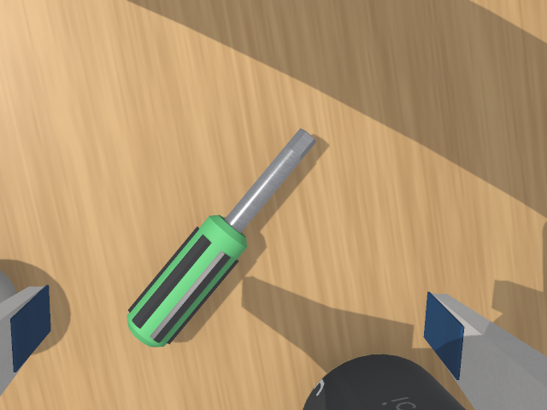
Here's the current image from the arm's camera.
As for the point at (215, 238) and the point at (512, 148), the farther away is the point at (512, 148).
The screwdriver seen at (207, 256) has a depth from the camera of 23 cm.
Relative to the camera, the point at (538, 49) sits at a depth of 26 cm.
The distance from the point at (215, 238) to the point at (512, 148) is 15 cm.
The camera sees the point at (472, 71) at a depth of 26 cm.
